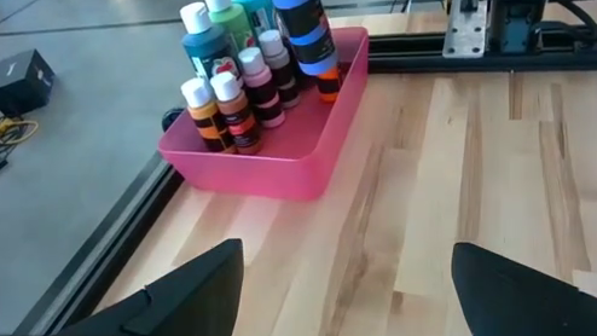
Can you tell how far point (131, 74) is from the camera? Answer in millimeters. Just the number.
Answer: 2778
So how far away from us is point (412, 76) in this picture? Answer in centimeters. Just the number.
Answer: 52.2
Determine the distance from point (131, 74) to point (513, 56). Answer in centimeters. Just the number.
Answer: 275.5
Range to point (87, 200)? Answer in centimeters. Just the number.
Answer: 190.4
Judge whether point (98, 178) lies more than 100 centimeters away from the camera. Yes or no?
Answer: Yes
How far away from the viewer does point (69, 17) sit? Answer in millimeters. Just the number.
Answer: 3975
